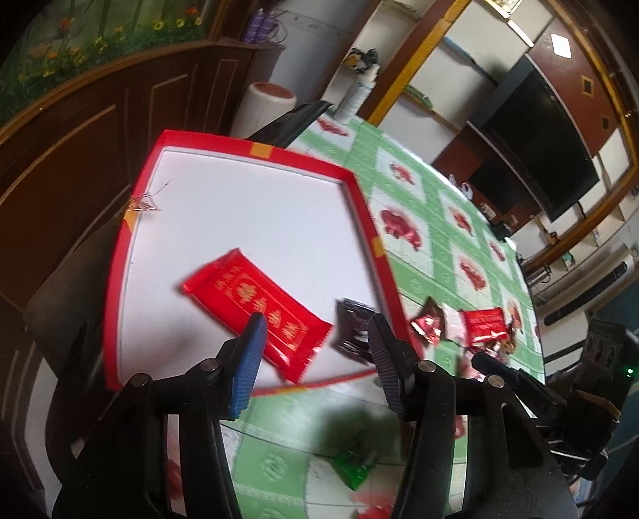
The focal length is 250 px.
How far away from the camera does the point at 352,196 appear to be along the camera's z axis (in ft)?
1.081

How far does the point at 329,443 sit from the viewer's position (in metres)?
0.166

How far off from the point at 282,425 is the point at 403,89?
1607mm

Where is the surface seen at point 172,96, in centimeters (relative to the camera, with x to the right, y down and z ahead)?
(-62.5, -71.6, 75.1)

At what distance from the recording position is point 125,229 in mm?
146

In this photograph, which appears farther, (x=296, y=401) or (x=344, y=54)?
(x=344, y=54)

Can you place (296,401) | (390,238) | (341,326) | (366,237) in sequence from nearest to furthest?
1. (296,401)
2. (341,326)
3. (366,237)
4. (390,238)

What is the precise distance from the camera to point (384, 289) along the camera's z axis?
0.265 m

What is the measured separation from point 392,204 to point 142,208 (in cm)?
37.2

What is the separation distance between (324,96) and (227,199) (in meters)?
1.355

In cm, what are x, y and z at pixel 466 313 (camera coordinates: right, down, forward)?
(22.9, 8.1, 32.0)

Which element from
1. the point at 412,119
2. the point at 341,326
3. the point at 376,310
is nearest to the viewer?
the point at 341,326

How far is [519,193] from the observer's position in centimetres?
139.3

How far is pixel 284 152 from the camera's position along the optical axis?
0.939 feet

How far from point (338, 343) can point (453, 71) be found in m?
1.674

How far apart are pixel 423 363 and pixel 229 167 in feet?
0.905

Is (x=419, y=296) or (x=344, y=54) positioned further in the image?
(x=344, y=54)

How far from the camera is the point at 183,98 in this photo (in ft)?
2.736

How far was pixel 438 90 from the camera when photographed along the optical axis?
1.126 metres

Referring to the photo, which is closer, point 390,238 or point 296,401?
point 296,401

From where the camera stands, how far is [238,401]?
0.071m

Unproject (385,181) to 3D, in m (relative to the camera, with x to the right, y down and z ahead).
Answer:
(0.133, -0.154, 0.444)

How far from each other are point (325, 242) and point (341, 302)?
72mm
